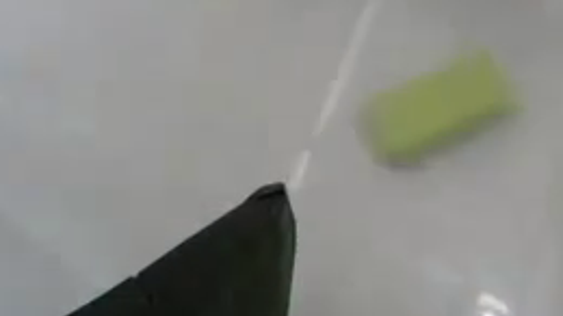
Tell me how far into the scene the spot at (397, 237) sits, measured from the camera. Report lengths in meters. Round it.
0.29m.
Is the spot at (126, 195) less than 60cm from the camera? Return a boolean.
True
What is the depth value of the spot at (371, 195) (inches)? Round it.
12in.
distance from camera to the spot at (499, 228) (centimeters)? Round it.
29cm.
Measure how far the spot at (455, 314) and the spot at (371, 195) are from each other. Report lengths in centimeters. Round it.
6cm.
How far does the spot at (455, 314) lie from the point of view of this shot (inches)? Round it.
11in.
